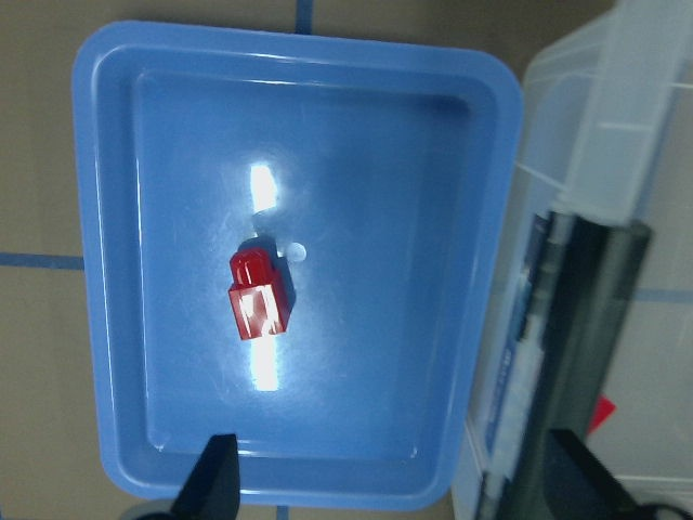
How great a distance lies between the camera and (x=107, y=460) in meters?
0.364

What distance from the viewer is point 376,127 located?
325 mm

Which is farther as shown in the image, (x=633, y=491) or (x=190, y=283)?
(x=633, y=491)

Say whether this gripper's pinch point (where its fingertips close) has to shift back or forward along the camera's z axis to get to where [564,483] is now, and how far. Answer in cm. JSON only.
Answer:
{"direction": "back", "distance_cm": 2.9}

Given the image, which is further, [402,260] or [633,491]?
[633,491]

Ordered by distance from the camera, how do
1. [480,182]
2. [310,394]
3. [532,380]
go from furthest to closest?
1. [310,394]
2. [480,182]
3. [532,380]

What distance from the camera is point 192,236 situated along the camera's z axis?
1.129 ft

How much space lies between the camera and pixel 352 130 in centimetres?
32.6

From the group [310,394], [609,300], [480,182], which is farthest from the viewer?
[310,394]

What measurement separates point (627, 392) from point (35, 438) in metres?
0.462

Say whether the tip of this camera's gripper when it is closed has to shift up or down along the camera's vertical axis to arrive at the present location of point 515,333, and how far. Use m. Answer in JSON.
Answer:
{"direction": "up", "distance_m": 0.029}

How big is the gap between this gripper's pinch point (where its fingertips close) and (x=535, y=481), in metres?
0.084

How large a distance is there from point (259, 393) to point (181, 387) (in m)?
0.058

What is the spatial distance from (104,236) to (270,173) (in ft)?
0.367

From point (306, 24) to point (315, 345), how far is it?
0.217 meters

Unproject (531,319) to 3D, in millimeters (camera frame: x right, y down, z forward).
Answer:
(70, 22, 194)

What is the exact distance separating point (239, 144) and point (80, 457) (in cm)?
27.9

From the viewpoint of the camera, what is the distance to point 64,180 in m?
0.332

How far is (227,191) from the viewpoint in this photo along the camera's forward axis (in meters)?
0.336

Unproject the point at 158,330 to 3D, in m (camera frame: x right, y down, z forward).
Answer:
(-0.138, 0.050, 0.364)

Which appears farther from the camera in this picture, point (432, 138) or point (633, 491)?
point (633, 491)

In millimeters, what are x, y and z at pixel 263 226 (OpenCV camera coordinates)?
(-59, -24, 344)

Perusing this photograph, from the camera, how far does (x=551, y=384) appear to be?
189mm

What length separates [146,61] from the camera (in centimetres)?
29.7

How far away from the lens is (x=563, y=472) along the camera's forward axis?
5.18 inches

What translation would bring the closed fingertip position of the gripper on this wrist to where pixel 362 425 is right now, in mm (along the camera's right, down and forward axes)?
(-2, 70, 233)

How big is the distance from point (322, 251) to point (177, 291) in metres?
0.107
